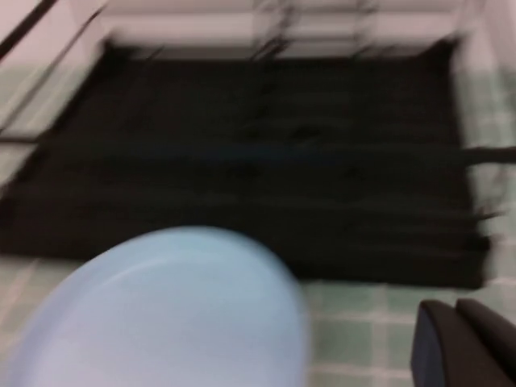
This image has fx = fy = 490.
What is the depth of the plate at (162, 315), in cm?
34.8
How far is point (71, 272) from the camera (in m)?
0.397
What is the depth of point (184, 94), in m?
0.547
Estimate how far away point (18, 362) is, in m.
0.331
